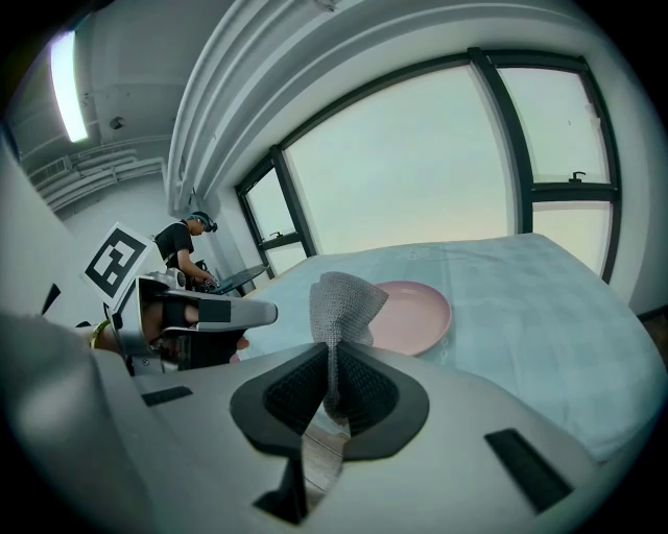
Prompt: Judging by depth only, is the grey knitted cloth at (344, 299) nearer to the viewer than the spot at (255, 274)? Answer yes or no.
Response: yes

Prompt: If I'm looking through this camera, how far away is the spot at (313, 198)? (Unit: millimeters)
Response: 1321 millimeters

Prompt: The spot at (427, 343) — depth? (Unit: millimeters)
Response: 232 millimeters

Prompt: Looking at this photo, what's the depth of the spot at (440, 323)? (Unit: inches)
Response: 10.1 inches

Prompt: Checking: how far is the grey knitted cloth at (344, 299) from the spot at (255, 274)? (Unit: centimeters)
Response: 145.3 centimeters

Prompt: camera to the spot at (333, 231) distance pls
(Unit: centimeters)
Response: 135.7 centimeters

